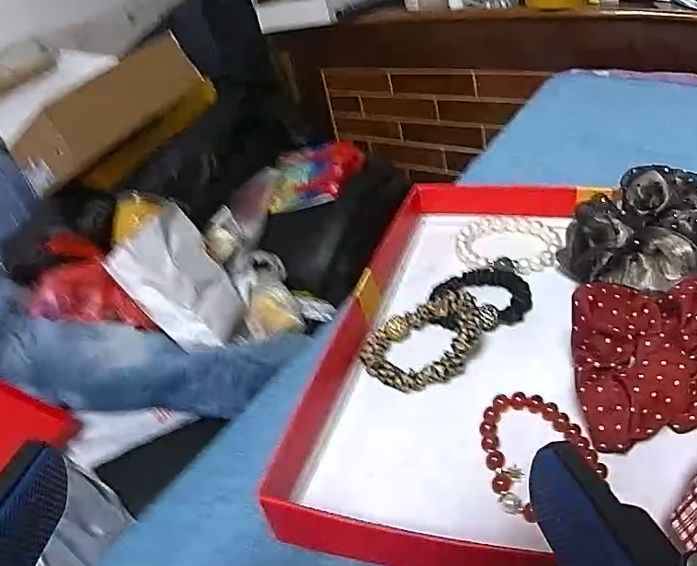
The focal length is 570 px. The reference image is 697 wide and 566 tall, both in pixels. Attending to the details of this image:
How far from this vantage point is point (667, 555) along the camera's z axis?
70mm

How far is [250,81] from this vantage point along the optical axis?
124.2cm

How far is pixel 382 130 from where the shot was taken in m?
1.185

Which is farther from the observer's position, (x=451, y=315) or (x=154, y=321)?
(x=154, y=321)

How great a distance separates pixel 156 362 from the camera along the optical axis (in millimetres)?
787

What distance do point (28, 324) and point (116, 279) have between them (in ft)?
0.595

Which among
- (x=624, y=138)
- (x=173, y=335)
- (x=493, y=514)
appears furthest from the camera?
(x=173, y=335)

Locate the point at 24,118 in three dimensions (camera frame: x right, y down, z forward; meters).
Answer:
(-0.657, -0.340, 0.985)

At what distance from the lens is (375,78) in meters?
1.120

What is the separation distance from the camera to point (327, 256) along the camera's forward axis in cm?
100.1

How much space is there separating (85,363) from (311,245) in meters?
0.445

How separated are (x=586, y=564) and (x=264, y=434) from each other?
0.663ft

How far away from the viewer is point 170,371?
784 millimetres

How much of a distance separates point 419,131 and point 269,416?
94.8 centimetres

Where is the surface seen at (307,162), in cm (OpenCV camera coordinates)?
(-8.3, -25.0, 115.0)

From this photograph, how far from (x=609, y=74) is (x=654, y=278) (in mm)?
560

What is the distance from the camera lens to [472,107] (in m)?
1.011

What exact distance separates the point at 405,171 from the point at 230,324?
21.84 inches

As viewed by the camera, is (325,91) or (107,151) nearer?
(107,151)

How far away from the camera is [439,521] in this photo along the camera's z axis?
20.3 cm

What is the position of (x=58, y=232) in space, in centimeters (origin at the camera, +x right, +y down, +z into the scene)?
(-50.3, -9.0, 89.0)

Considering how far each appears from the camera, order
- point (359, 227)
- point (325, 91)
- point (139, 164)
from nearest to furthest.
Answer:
point (139, 164), point (359, 227), point (325, 91)

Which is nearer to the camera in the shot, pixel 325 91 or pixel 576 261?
pixel 576 261
